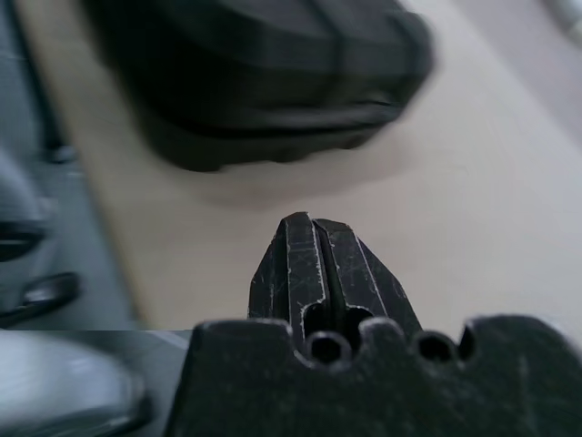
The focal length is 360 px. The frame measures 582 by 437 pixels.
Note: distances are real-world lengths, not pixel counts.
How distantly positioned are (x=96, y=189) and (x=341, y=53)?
0.349 ft

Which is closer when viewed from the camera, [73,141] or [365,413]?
[365,413]

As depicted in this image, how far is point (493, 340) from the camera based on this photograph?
0.06 metres

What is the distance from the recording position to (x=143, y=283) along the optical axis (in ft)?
0.40

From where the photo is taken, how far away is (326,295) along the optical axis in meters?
0.07

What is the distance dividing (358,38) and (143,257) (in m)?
0.12

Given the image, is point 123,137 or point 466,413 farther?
point 123,137

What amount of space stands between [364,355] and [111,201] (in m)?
0.11

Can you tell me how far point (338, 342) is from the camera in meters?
0.06

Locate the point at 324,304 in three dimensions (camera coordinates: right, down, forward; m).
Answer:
(0.007, 0.016, 0.065)

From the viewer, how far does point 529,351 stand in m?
0.06

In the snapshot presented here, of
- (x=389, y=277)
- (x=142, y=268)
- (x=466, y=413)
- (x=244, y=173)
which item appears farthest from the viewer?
(x=244, y=173)

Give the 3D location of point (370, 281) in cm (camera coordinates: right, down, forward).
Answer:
(1.6, 1.3, 7.0)

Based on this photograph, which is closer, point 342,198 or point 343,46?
point 343,46

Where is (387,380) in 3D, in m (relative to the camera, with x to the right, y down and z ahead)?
(0.015, 0.024, 0.053)

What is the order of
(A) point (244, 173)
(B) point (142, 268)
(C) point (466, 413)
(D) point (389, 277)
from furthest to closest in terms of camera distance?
1. (A) point (244, 173)
2. (B) point (142, 268)
3. (D) point (389, 277)
4. (C) point (466, 413)

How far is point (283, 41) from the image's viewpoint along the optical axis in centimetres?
12.3

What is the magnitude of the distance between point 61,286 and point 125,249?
78.3cm

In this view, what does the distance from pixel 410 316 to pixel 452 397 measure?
0.64 inches

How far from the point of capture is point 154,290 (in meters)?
0.12

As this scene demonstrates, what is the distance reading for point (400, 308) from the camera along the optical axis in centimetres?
6.5

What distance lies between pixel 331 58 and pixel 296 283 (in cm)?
10.0

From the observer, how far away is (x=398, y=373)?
54 millimetres
